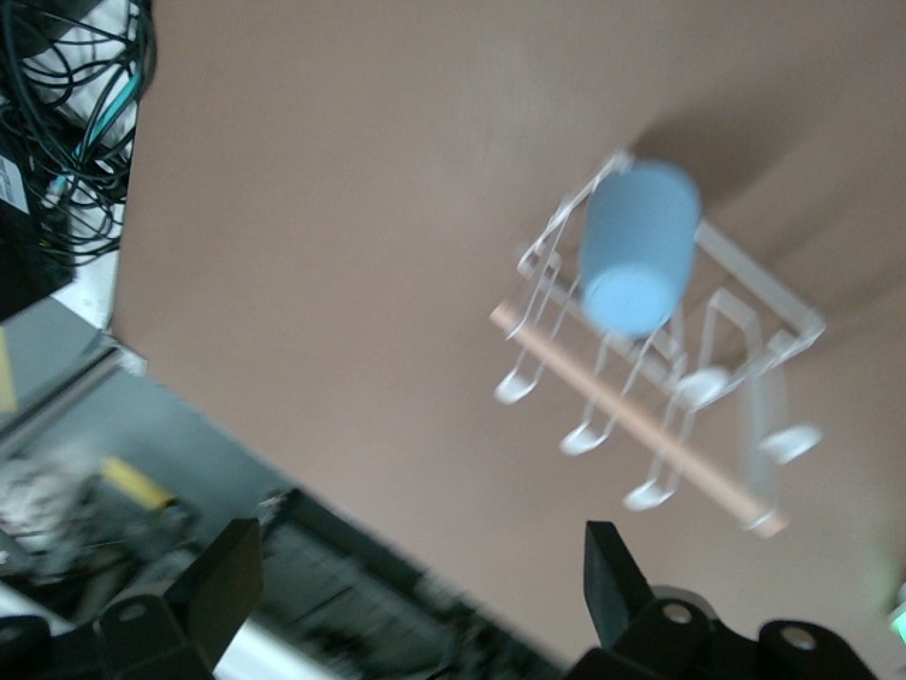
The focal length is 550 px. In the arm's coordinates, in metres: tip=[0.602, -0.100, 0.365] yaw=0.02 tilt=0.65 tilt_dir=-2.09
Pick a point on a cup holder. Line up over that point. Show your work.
Cup holder: pixel (663, 371)
Going straight down, the gripper lands at: (595, 193)
Error right in the picture ≈ 0.080 m
Error up in the picture ≈ -0.198 m
Picture right, in the arm's axes = (cos(yaw), sin(yaw)) = (cos(0.02), sin(0.02)) = (1.000, 0.020)
Picture up, in the arm's axes = (-sin(yaw), cos(yaw)) = (-0.020, 1.000)
Move = error right × picture right + error up × picture up = 0.080 × (1.000, 0.020) + (-0.198) × (-0.020, 1.000) = (0.084, -0.196) m
Goal = tip + move = (0.602, -0.100) + (0.084, -0.196) = (0.686, -0.296) m
Length of the move = √(0.084² + (-0.196)²) = 0.213 m
Already lined up (within 0.02 m)? 0.213 ≥ 0.02, so no
